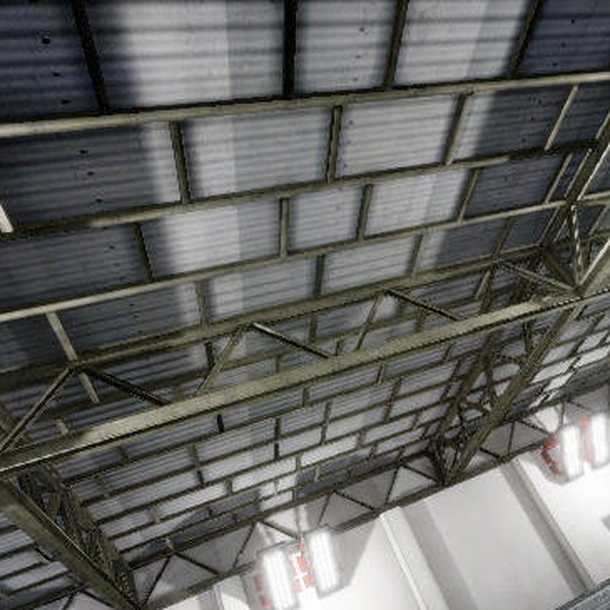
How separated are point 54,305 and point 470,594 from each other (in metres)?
10.9

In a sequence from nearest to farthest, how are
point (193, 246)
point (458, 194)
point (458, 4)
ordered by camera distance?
point (458, 4)
point (193, 246)
point (458, 194)

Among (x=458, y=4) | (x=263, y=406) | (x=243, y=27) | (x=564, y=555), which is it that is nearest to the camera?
(x=243, y=27)

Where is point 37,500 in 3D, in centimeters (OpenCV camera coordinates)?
(-318, 240, 694)

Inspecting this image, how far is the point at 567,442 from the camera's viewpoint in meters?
13.1

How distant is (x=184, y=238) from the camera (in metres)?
5.61

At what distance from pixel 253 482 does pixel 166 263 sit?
6742 millimetres

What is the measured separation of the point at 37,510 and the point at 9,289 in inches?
112

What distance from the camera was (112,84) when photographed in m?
4.29

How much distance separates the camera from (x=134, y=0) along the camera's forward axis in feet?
12.8

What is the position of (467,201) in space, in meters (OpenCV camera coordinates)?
(2.05, -1.29, 6.54)

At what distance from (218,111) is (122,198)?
1.17 metres

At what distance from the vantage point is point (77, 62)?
13.5 ft

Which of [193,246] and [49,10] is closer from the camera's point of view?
[49,10]

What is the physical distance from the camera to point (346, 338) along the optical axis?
26.7ft

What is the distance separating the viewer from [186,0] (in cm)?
400

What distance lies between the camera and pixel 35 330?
5.90 meters

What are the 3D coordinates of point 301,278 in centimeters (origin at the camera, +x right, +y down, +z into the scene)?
(0, -31, 670)

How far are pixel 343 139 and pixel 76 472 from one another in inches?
246

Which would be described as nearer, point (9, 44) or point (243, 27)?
point (9, 44)

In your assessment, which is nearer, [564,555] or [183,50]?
[183,50]

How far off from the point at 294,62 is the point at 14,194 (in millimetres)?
2483

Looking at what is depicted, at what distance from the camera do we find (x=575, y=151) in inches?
261
